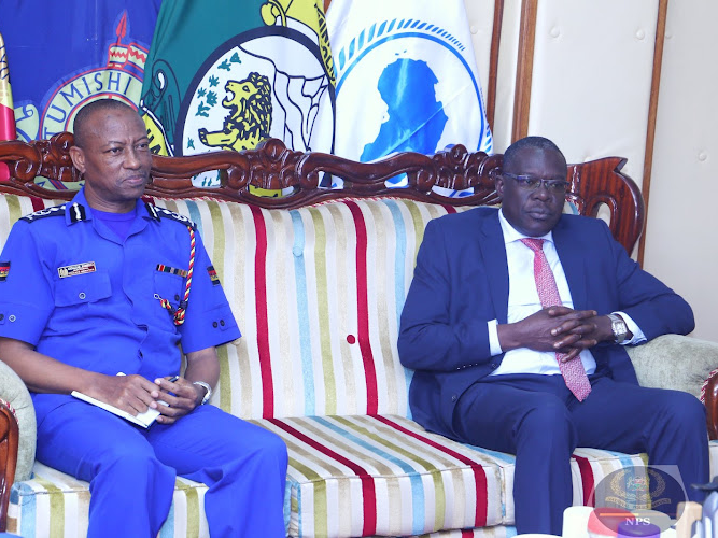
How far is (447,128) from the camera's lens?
3.51 metres

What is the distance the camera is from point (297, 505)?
2.25 m

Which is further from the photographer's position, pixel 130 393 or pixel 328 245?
pixel 328 245

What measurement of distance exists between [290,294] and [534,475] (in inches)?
34.9

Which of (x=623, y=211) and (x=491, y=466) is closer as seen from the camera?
(x=491, y=466)

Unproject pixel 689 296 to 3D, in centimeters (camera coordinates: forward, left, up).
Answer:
(402, -132, -11)

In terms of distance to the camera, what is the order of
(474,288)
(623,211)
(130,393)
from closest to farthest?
(130,393) → (474,288) → (623,211)

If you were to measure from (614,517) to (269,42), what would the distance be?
2.12 meters

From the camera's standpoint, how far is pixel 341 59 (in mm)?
3474

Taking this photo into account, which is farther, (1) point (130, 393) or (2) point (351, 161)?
(2) point (351, 161)

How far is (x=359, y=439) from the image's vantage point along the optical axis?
2.57 metres

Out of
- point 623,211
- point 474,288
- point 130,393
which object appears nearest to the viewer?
point 130,393

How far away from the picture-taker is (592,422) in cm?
266

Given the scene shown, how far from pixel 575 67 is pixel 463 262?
112cm

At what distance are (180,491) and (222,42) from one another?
1586mm

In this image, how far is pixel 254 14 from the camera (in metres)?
3.23

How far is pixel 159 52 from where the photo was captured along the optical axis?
3136 mm

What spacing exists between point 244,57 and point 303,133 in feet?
1.02

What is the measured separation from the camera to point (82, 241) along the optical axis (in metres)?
2.42

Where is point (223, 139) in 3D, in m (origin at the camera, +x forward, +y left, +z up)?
(3.21, 0.44, 0.42)

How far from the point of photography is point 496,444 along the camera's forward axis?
254 cm

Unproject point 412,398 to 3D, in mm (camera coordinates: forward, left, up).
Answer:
(2863, -154, -371)

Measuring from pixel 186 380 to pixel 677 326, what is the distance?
56.9 inches
